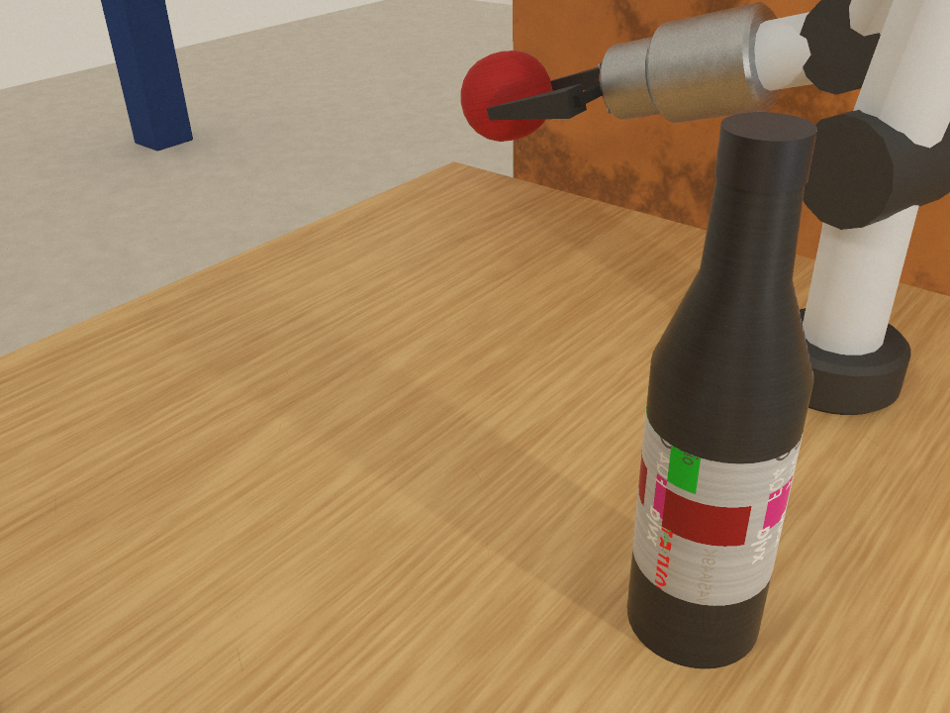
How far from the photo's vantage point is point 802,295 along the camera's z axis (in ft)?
2.174

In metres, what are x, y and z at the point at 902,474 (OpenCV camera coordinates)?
(0.238, 0.066, 0.487)

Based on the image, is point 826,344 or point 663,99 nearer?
point 826,344

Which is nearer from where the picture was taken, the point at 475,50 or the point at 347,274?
the point at 347,274

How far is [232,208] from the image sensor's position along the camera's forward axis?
9.622 feet

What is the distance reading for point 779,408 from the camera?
30.9 centimetres

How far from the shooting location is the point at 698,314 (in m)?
0.311

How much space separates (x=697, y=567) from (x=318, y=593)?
0.601 feet

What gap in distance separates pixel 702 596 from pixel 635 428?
0.179 m

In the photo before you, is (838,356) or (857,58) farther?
(857,58)

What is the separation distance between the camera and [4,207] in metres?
2.992

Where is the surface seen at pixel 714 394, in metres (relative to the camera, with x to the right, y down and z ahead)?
(0.085, 0.013, 0.310)

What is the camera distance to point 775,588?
42.0 centimetres

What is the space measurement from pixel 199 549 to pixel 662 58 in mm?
463

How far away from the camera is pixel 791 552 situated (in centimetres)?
44.0

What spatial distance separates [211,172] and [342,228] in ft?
8.663

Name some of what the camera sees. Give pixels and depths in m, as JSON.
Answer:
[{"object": "bottle", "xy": [725, 409], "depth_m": 0.309}]

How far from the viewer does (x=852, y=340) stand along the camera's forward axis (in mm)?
522
